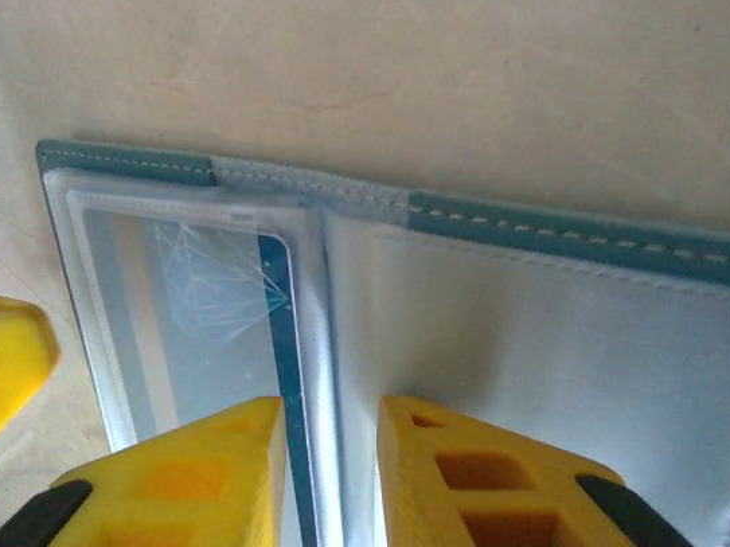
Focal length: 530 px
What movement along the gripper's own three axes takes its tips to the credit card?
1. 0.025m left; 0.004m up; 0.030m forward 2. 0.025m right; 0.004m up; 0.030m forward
1. 0.025m left; 0.004m up; 0.030m forward
